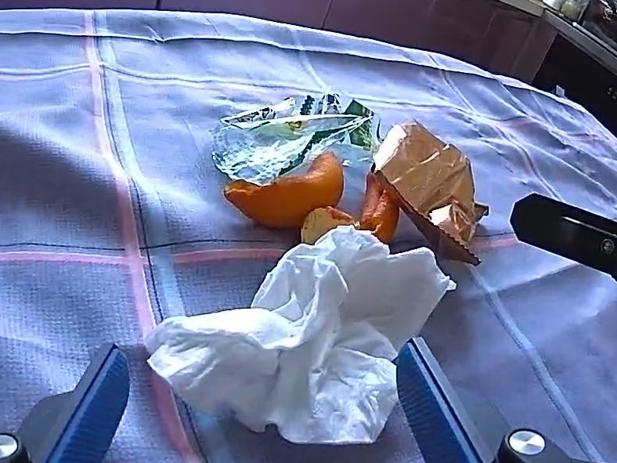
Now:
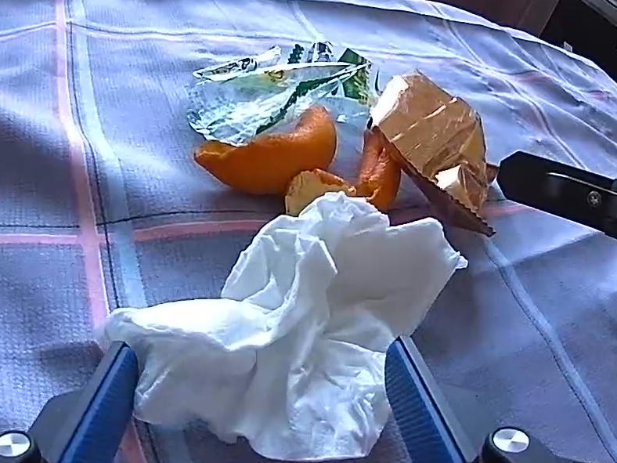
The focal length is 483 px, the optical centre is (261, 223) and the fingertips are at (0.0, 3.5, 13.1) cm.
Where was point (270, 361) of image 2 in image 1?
[291, 364]
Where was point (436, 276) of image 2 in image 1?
[429, 298]
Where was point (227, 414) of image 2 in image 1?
[258, 406]
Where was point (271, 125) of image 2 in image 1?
[290, 168]
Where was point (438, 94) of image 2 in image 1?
[432, 141]
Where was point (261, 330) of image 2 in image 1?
[287, 336]
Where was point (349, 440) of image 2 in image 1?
[359, 428]
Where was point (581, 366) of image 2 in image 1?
[559, 380]
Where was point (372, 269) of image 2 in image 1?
[375, 290]
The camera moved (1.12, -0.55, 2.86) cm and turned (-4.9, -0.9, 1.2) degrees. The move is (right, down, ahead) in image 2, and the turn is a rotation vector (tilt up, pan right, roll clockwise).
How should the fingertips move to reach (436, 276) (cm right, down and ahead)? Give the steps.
In image 1: (429, 298)
Lens distortion: small
With the camera's turn undone = (429, 298) rotated by (4.9, 0.9, -1.2) degrees = (437, 253)
Disparity in y = 253 − 276 = -23 px
Pixels from centre = 253 − 223 = 30 px
Depth = (focal length × move down − pixels from centre × move ahead) / disparity = (483 × (-0.55) − 30 × 2.86) / (-23) = (-265.65 − 85.8) / (-23) = -351.45 / (-23) = 15.3 cm
Right of the camera ≈ 5.8 cm
Down from the camera ≈ 1.8 cm
From the fingertips = (right, down, depth) − fingertips = (5.8, 1.8, 15.3) − (0.0, 3.5, 13.1) = (5.8, -1.7, 2.2) cm
If I closed now, would that point be between the fingertips? no
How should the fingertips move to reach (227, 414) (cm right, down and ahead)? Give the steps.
In image 1: (258, 406)
Lens distortion: small
With the camera's turn undone = (258, 406) rotated by (4.9, 0.9, -1.2) degrees = (269, 360)
Disparity in y = 360 − 414 = -54 px
Pixels from centre = 360 − 223 = 137 px
Depth = (focal length × move down − pixels from centre × move ahead) / disparity = (483 × (-0.55) − 137 × 2.86) / (-54) = (-265.65 − 391.82) / (-54) = -657.47 / (-54) = 12.2 cm
Right of the camera ≈ -0.9 cm
Down from the camera ≈ 5.1 cm
From the fingertips = (right, down, depth) − fingertips = (-0.9, 5.1, 12.2) − (0.0, 3.5, 13.1) = (-0.9, 1.6, -0.9) cm
If I closed now, would that point be between the fingertips? maybe
